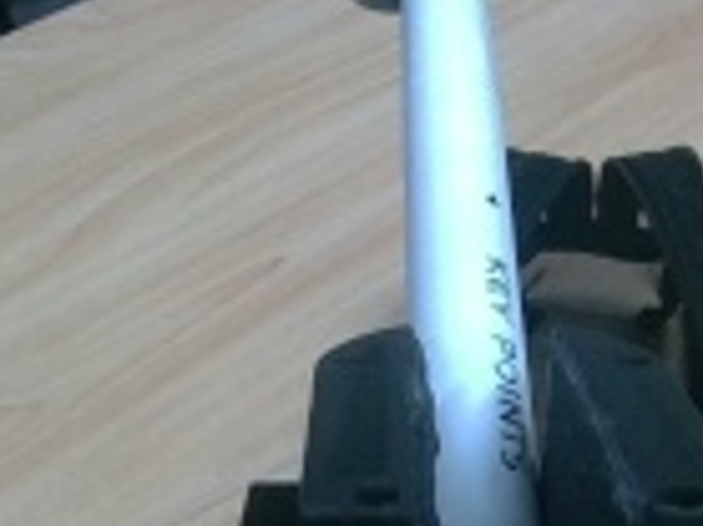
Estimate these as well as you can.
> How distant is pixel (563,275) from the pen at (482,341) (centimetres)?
22.5 cm
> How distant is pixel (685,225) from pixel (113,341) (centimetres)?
17.9 cm
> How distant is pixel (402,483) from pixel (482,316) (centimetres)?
4.8 cm
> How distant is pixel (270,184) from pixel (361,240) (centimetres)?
4.5 cm
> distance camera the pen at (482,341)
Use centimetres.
12.2 cm
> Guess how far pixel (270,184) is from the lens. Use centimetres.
40.0 cm
